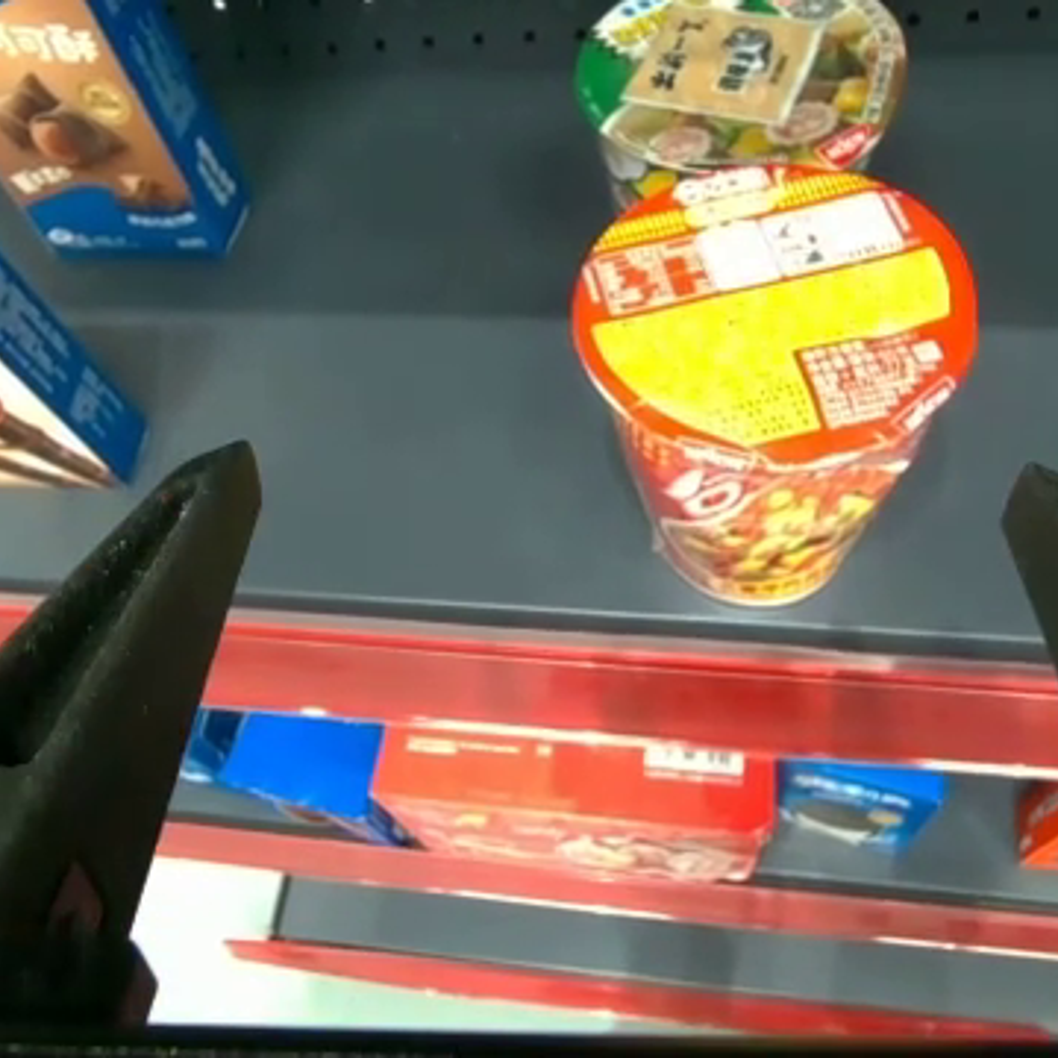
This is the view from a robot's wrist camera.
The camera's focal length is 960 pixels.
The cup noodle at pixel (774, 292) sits 22.8 centimeters from the camera.
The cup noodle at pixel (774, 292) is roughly 8.9 centimeters across.
